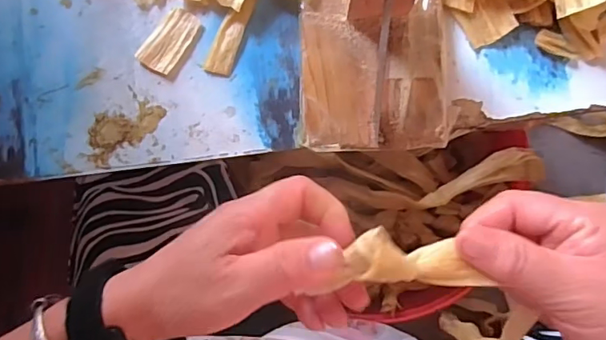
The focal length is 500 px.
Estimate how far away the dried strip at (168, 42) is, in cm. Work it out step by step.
Opposite edges: (191, 12), (150, 70)
Physical size: about 4.9 cm
Apparent size = sqrt((191 - 150)^2 + (70 - 12)^2) = 71 px
Depth = focal length * physical size / apparent size = 500 * 4.9 / 71 = 34.5 cm
